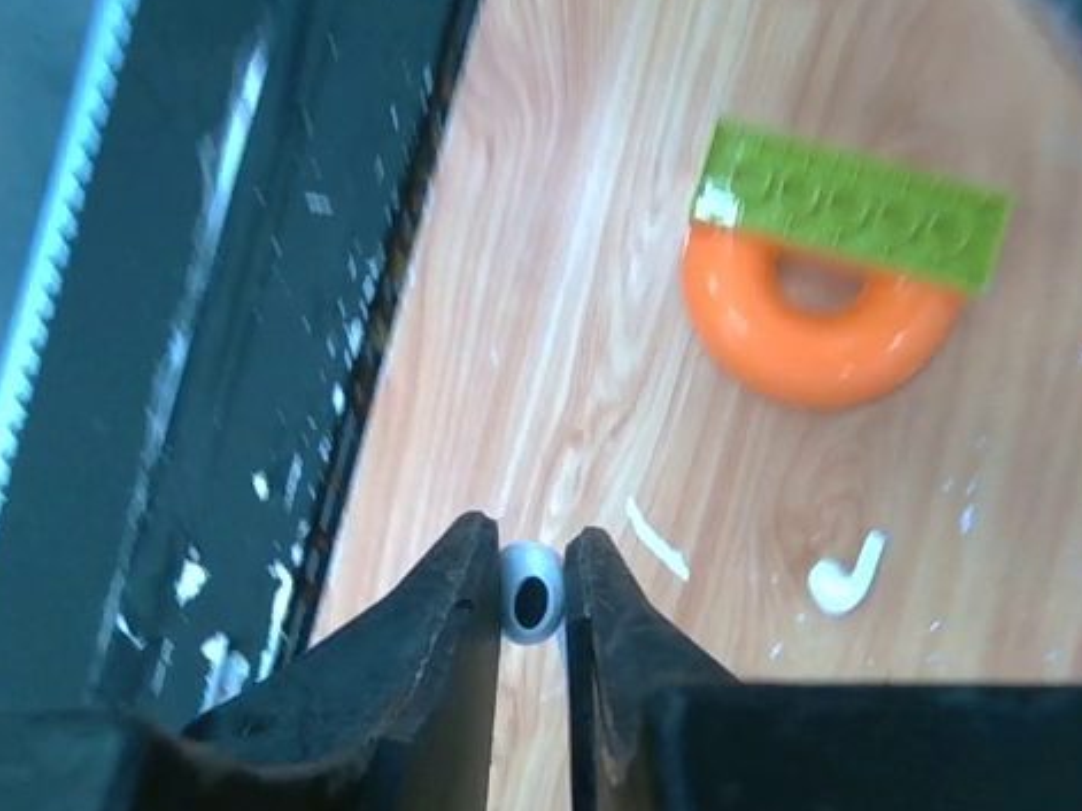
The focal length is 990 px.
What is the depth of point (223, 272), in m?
0.362
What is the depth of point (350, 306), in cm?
35.9
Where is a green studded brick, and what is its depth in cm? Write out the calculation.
Location: (855, 210)
Edge pixels: (707, 170), (998, 245)
Span in pixels = sqrt((998 - 707)^2 + (245 - 170)^2) = 301 px
Real span: about 9.5 cm
Depth = focal length * real span / span in pixels = 990 * 9.5 / 301 = 31.2 cm
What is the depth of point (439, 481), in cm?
35.5
